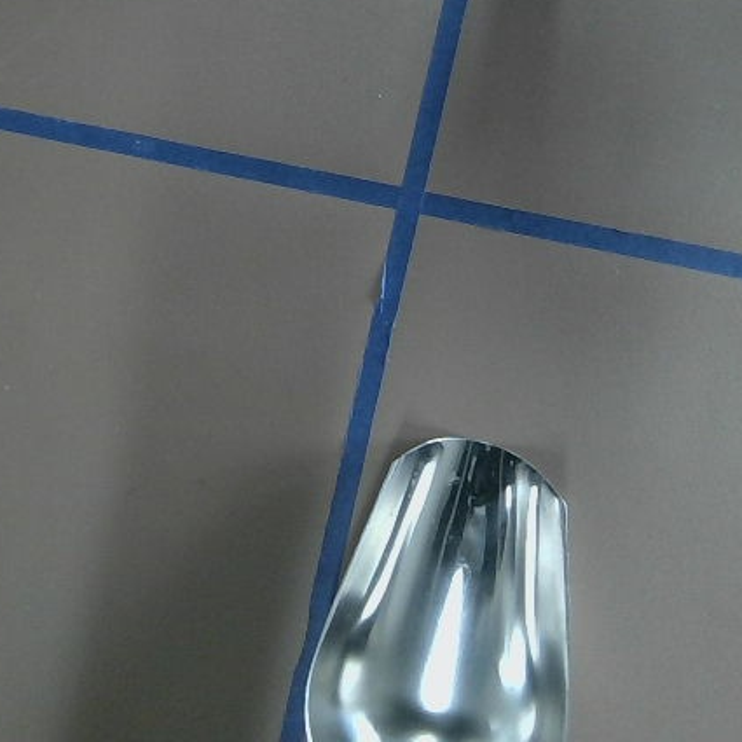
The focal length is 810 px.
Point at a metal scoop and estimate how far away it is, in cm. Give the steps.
Position in the image: (444, 638)
Edge pixels: (341, 590), (566, 590)
Apparent span = 566 - 341 = 225 px
Real span ≈ 8.9 cm
Distance = focal length × real span / apparent span = 810 × 8.9 / 225 = 32.0 cm
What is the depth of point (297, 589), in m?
0.347
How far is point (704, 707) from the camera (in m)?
0.329
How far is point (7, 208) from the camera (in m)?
0.363
